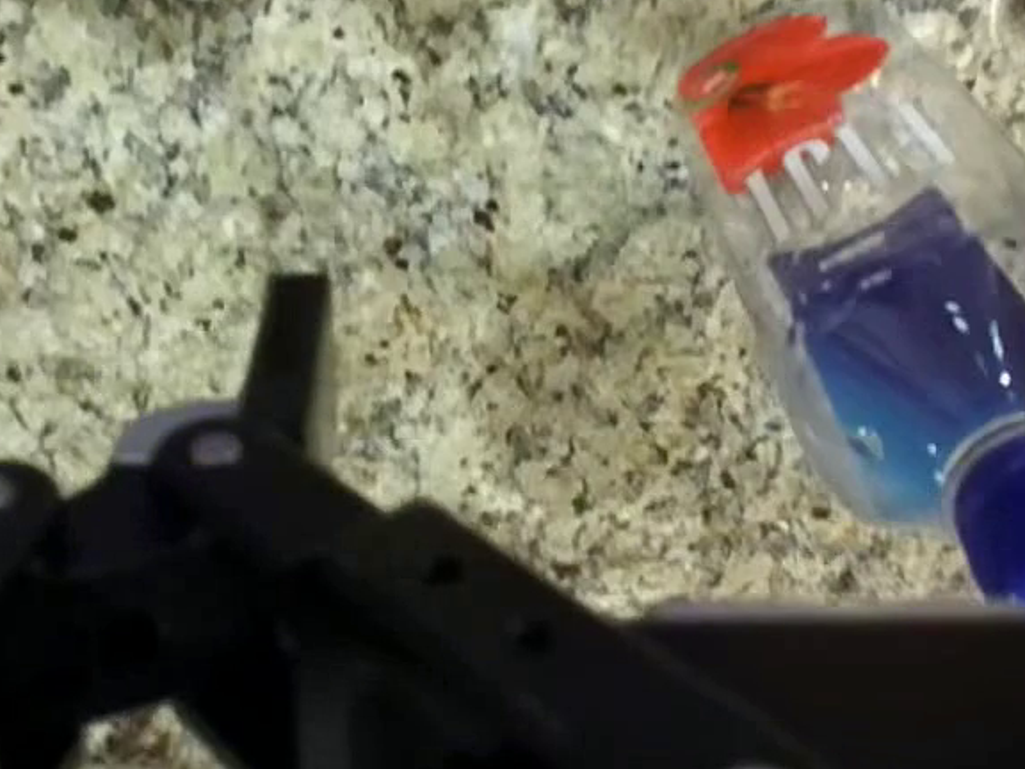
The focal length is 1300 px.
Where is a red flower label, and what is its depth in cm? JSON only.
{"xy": [764, 89], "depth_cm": 29.9}
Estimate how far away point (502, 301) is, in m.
0.38
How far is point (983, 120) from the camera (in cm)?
26.7
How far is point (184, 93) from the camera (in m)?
0.35
